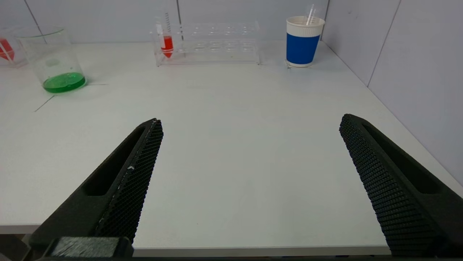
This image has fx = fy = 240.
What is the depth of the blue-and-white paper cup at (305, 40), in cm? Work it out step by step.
Physical size ≈ 10.8 cm
Endpoints: (305, 66), (306, 16)
Size in the image = √((306 - 305)² + (66 - 16)²) = 50 px
Depth = focal length · physical size / size in the image = 240 · 10.8 / 50 = 51.8 cm
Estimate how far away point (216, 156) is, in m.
0.305
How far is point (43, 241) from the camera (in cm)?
6.1
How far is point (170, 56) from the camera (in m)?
0.545
